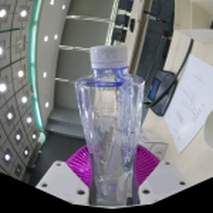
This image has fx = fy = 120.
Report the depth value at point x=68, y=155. 391.2 centimeters
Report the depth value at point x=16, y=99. 243.7 centimeters
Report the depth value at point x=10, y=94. 214.0 centimeters
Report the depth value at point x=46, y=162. 346.2 centimeters
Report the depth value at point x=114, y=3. 376.4 centimeters
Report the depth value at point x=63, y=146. 415.4 centimeters
